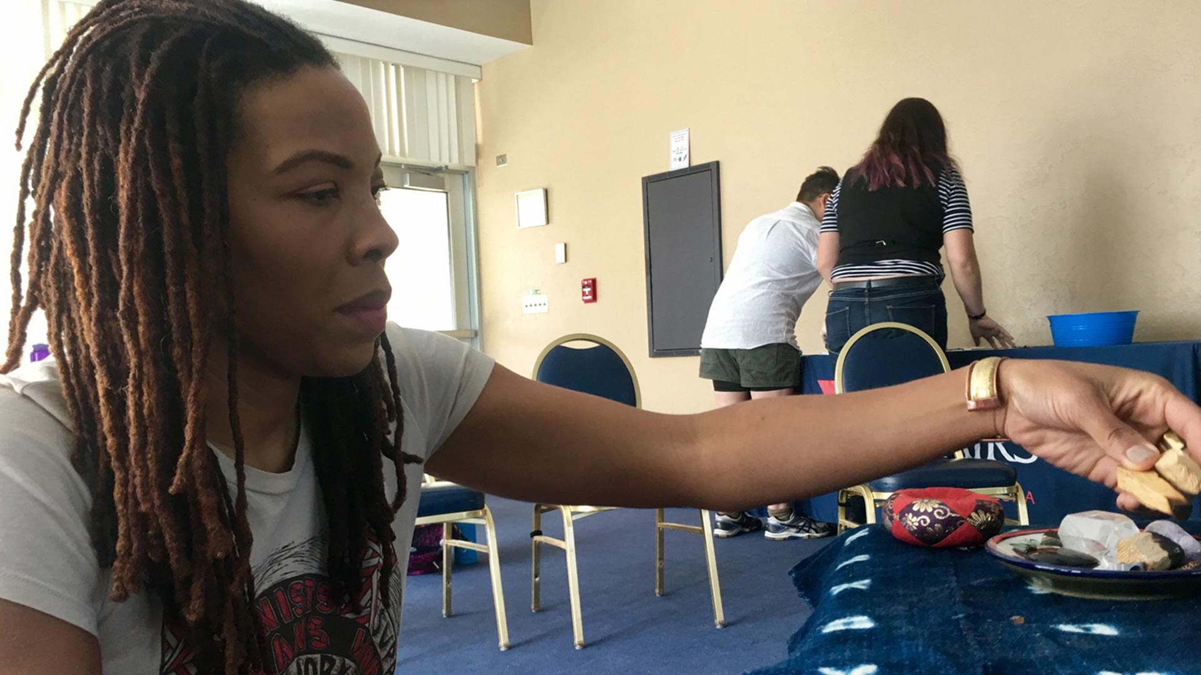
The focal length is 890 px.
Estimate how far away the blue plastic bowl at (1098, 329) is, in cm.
292.8
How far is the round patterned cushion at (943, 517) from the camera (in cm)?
114.6
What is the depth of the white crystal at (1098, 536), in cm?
97.2
